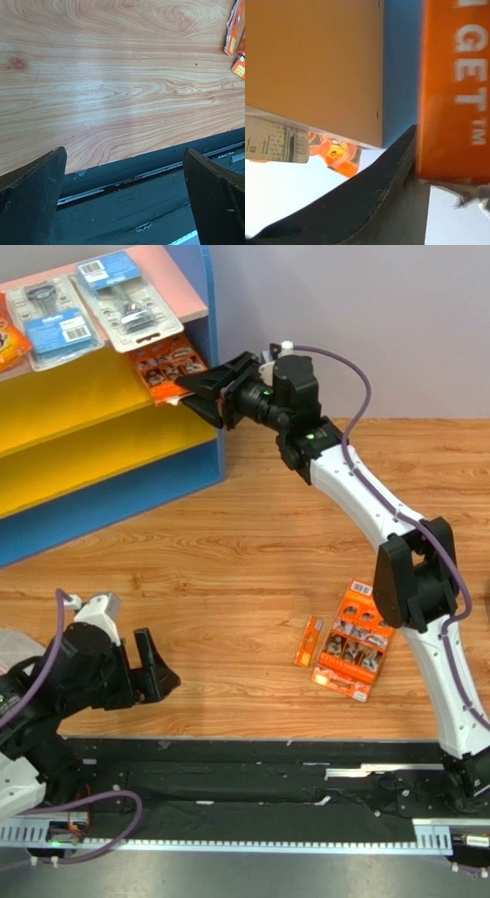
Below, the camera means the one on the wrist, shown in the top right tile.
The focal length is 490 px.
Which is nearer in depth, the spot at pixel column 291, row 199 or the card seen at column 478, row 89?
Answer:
card seen at column 478, row 89
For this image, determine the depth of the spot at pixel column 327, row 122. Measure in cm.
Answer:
36.1
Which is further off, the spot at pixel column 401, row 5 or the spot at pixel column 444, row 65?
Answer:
spot at pixel column 401, row 5
